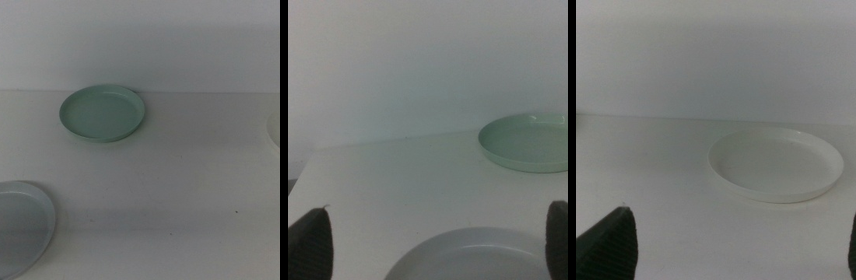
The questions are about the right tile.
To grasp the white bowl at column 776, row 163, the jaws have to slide right.
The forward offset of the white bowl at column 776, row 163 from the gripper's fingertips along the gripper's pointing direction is 0.36 m.
